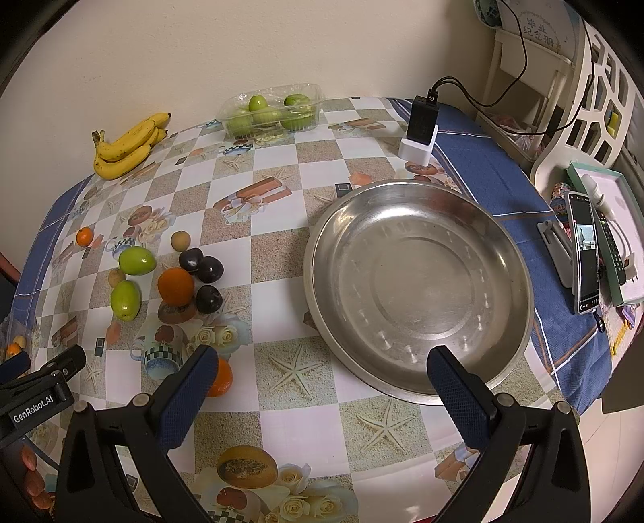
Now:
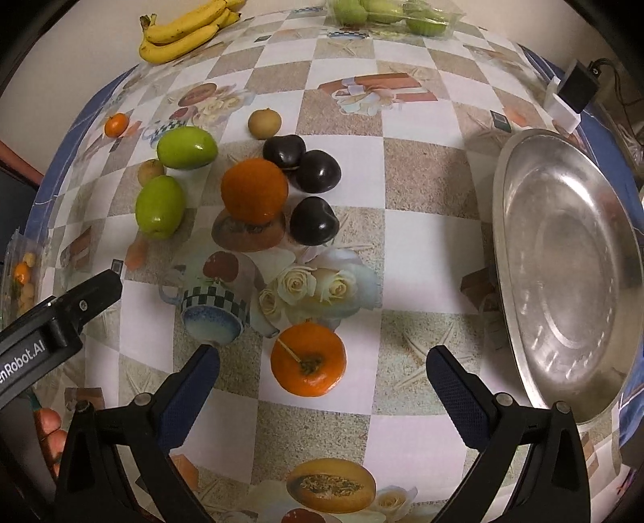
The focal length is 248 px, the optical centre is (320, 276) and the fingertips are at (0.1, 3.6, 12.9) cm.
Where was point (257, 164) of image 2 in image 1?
[175, 271]
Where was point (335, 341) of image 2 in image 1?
[228, 367]
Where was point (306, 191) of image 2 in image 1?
[204, 282]
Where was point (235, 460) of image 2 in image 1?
[184, 457]
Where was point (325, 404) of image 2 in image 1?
[230, 407]
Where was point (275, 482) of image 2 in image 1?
[210, 469]
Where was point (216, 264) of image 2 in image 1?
[161, 333]
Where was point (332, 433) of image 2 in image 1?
[238, 426]
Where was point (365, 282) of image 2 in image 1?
[241, 329]
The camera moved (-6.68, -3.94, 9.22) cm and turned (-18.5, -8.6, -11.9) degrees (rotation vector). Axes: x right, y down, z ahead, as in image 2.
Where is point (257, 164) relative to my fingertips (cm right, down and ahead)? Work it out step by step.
Match in image 1: (175, 271)
Lens distortion: too large to triangulate
Depth by eye ≈ 12.6 cm
Right of the camera ≈ -3.6 cm
Down from the camera ≈ -6.3 cm
Offset = (right, down, depth) − fingertips = (-3.6, -6.3, 12.6) − (0.1, 3.6, 12.9) = (-3.7, -9.9, -0.3) cm
Would closing now pinch that exact spot? no
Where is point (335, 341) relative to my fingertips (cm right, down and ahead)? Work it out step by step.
Match in image 1: (228, 367)
Lens distortion: too large to triangulate
Depth by eye ≈ 11.2 cm
Right of the camera = (x − centre x) × depth / focal length = (335 − 320) × 11.2 / 248 = 0.7 cm
Down from the camera = (y − centre y) × depth / focal length = (341 − 276) × 11.2 / 248 = 2.9 cm
Offset = (right, down, depth) − fingertips = (0.7, 2.9, 11.2) − (0.1, 3.6, 12.9) = (0.6, -0.7, -1.7) cm
Would closing now pinch that exact spot? maybe
